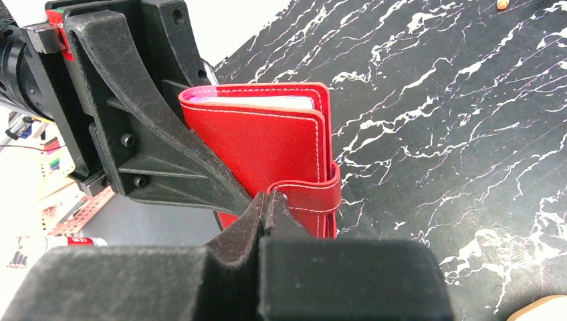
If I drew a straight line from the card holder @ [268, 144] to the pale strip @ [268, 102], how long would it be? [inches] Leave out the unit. 0.8
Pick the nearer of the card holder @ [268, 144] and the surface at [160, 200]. card holder @ [268, 144]
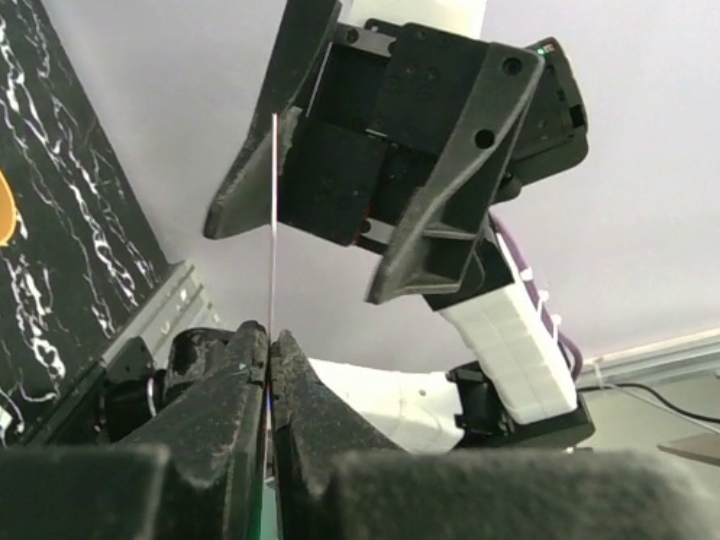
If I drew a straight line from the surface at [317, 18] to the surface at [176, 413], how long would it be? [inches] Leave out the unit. 8.3
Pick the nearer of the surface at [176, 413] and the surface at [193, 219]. surface at [176, 413]
